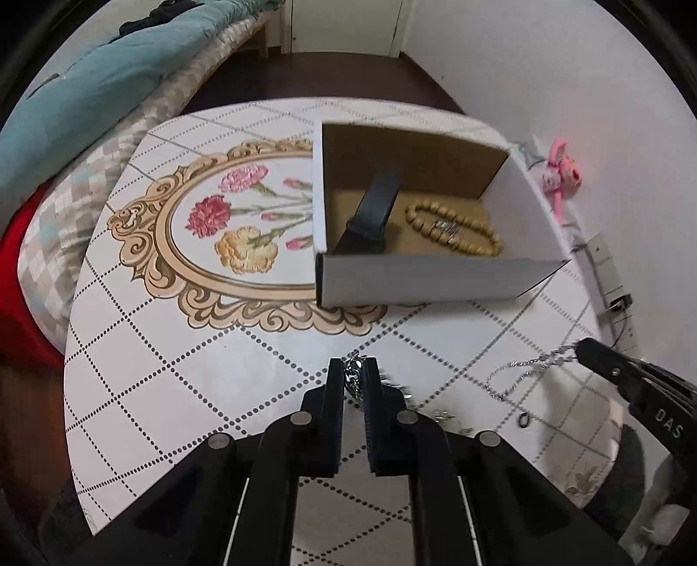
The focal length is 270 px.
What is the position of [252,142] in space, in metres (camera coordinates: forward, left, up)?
(0.250, 0.109, 0.172)

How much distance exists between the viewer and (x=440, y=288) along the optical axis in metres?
0.172

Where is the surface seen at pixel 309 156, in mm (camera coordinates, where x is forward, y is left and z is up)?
(247, 42, 143)

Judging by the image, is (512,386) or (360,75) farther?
(360,75)

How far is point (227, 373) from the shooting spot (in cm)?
16.1

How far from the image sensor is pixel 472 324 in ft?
0.643

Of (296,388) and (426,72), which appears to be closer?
(296,388)

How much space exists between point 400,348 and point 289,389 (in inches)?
3.17

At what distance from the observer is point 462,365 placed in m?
0.183

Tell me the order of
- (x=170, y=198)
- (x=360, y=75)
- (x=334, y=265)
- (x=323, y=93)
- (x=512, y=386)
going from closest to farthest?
(x=334, y=265), (x=512, y=386), (x=170, y=198), (x=323, y=93), (x=360, y=75)

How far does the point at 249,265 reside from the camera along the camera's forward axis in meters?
0.192

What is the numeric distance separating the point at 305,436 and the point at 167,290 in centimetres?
17.6

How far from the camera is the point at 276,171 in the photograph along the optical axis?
23.4 cm

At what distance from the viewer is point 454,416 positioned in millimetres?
167

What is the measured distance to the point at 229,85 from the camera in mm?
1084

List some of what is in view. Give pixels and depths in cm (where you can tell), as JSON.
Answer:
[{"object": "wooden bead bracelet", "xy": [457, 231]}, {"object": "desk", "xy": [143, 383], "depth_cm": 14.7}, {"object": "thin silver chain", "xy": [525, 368]}, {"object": "black strap", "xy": [374, 209], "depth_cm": 16.1}]

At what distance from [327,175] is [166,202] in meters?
0.164

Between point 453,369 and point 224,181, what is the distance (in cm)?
26.2
